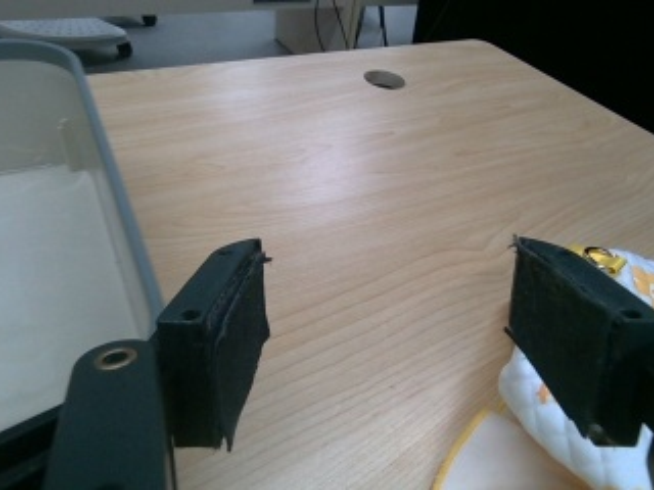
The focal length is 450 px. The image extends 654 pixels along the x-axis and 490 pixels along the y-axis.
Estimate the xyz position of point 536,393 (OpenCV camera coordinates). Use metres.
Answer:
(0.088, 0.062, 0.182)

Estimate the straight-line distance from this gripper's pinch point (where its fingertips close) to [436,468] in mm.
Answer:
142

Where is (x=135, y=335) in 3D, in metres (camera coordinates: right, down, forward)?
(-0.101, 0.048, 0.239)

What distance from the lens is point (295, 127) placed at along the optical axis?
1.352ft

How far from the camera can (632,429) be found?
0.07m

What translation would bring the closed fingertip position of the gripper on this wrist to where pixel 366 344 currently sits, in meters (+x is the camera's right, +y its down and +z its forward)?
(0.009, 0.049, 0.140)

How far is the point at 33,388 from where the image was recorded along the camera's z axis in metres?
0.21

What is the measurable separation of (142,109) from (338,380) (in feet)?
1.02

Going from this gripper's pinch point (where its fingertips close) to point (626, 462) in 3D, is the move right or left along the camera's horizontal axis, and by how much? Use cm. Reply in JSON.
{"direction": "right", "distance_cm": 10.2}

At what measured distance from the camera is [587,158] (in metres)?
0.44

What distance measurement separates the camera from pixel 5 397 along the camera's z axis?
0.687 ft

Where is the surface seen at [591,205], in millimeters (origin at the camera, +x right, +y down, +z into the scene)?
(235, -35, 382)

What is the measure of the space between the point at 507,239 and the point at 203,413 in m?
0.31

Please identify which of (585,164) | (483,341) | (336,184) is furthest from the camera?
(585,164)

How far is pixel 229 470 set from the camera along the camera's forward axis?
0.20m

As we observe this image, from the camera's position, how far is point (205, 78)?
0.46 metres

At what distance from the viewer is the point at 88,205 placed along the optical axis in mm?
304

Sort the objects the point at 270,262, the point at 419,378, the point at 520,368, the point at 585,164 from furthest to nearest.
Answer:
1. the point at 585,164
2. the point at 270,262
3. the point at 419,378
4. the point at 520,368

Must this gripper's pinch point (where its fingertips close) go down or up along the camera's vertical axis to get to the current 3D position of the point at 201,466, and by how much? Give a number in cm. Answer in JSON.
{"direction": "down", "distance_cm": 9.1}

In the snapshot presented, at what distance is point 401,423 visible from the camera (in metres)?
0.22

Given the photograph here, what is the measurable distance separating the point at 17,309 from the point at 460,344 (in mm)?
247

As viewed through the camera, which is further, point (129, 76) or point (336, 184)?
point (129, 76)

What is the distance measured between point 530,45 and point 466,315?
3.489 feet

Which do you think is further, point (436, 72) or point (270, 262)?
point (436, 72)

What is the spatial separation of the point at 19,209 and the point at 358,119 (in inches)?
11.48

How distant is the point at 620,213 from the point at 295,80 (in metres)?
0.34
